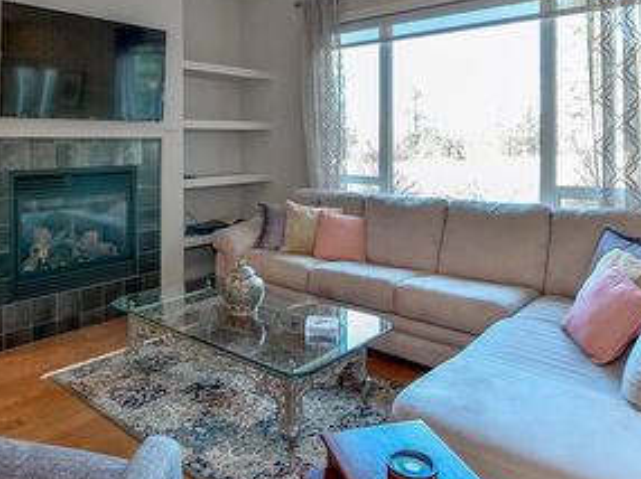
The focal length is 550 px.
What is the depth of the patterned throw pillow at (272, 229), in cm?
390.9
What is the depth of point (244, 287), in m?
2.717
